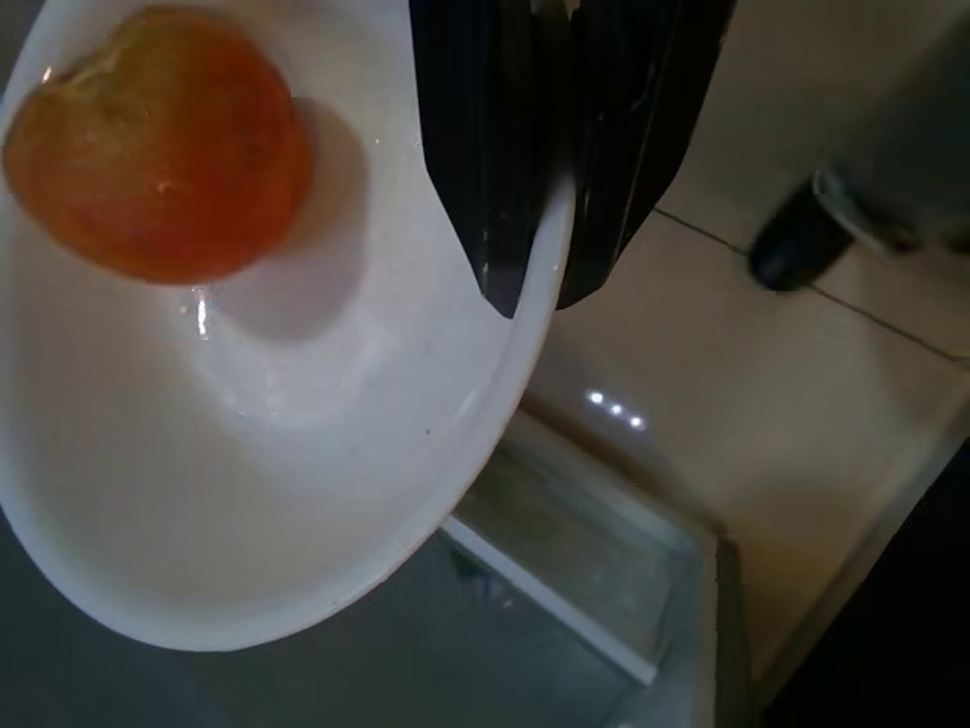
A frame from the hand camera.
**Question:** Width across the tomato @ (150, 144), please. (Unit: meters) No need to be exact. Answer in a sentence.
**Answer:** That'd be about 0.06 m.

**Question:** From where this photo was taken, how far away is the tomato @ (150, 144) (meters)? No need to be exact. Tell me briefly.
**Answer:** Looks like 0.11 m.

